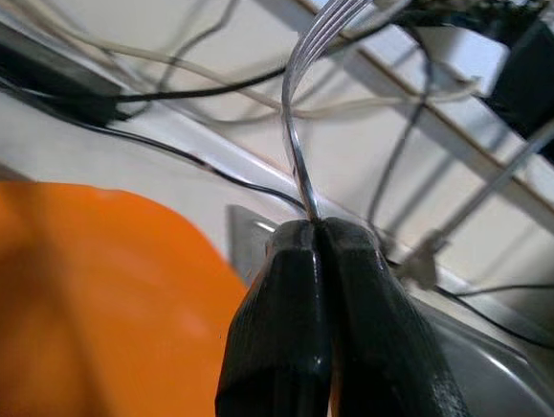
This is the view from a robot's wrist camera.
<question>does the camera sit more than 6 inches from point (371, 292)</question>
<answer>no</answer>
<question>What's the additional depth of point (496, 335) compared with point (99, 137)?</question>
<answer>roughly 9.8 inches</answer>
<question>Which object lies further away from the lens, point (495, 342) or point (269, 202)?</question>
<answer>point (495, 342)</answer>
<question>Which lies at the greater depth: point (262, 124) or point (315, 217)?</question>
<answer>point (262, 124)</answer>
